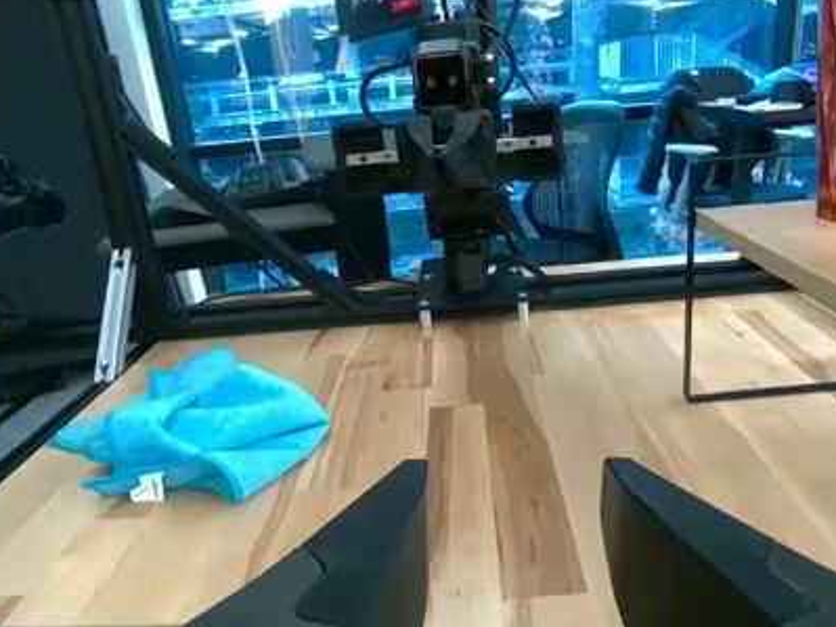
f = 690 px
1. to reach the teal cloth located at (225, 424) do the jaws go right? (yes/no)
No.
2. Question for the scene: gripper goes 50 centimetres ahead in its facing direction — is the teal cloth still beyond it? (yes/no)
No.
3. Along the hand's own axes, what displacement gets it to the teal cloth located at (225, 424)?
Left: 18.0 centimetres, down: 15.0 centimetres and forward: 34.7 centimetres.
